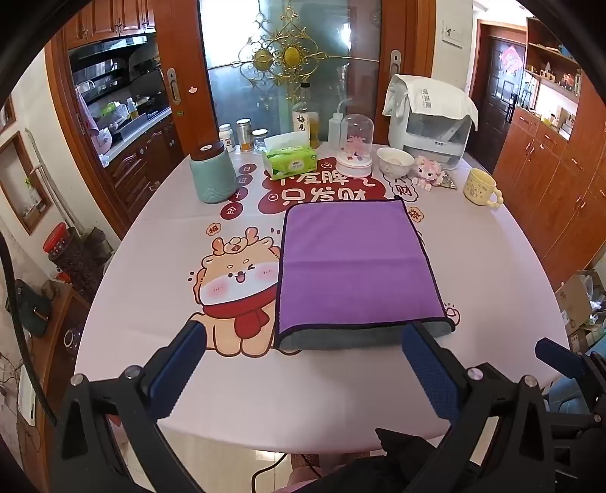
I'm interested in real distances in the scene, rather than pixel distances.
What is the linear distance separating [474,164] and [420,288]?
10.446 ft

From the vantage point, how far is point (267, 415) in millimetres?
265

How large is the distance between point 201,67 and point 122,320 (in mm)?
815

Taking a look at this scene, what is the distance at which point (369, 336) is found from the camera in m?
0.317

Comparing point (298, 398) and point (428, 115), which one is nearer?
point (298, 398)

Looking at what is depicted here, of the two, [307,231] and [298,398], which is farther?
[307,231]

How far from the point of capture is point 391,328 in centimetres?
32.1

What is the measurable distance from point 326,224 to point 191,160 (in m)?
0.354

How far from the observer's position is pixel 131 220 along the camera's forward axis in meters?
1.247

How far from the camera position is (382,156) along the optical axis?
608 mm

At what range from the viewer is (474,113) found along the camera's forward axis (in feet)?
1.519

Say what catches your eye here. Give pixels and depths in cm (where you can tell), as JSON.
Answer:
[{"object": "yellow mug", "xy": [481, 188], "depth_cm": 49.6}, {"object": "glass dome", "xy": [356, 146]}, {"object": "purple towel", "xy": [352, 266], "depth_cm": 41.6}, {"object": "green tissue pack", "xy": [290, 159], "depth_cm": 57.8}, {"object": "white appliance", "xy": [428, 121], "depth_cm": 55.2}, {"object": "white printed tablecloth", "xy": [159, 235], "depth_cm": 49.6}]

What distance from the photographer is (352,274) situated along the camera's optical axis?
0.404 metres

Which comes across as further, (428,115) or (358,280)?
(428,115)

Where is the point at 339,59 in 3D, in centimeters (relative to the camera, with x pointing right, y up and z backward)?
(13.0, 66.6, -56.9)

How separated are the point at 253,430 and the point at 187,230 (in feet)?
1.453

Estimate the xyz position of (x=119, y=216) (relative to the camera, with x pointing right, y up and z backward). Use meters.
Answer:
(-1.137, 0.251, -1.118)

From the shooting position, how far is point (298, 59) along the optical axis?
56.8cm
